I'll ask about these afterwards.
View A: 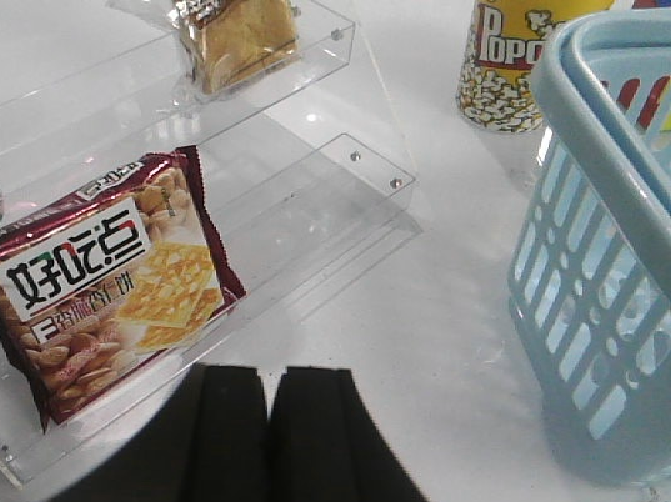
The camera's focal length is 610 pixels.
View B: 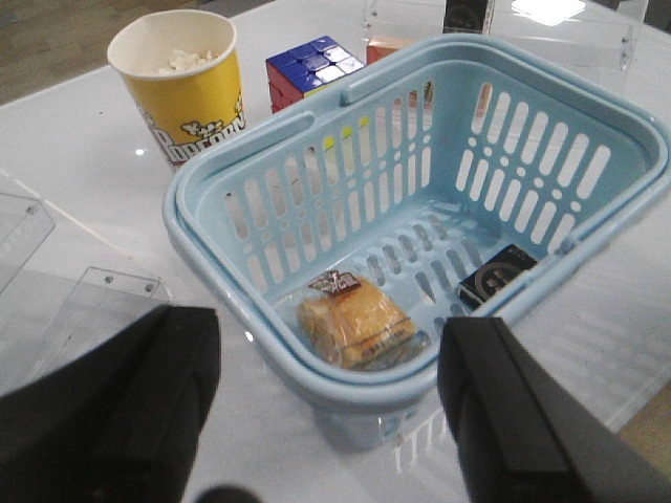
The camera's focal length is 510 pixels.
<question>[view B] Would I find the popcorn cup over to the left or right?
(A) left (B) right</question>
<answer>(A)</answer>
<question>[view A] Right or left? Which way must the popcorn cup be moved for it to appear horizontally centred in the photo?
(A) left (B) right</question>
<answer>(A)</answer>
